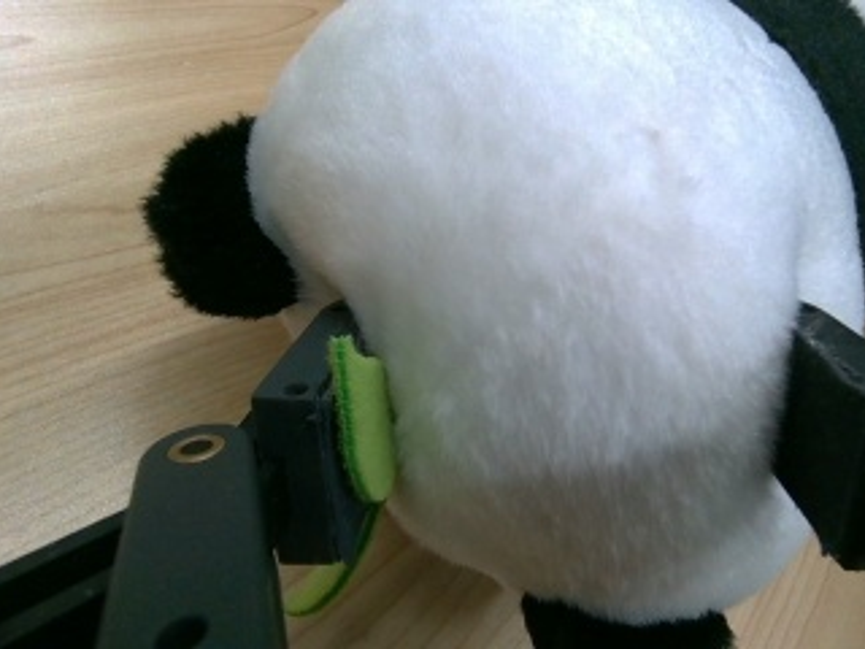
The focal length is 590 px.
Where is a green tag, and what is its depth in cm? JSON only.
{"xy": [363, 417], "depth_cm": 7.6}
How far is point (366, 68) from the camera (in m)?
0.08
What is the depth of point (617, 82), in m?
0.07
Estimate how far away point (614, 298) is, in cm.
7.0
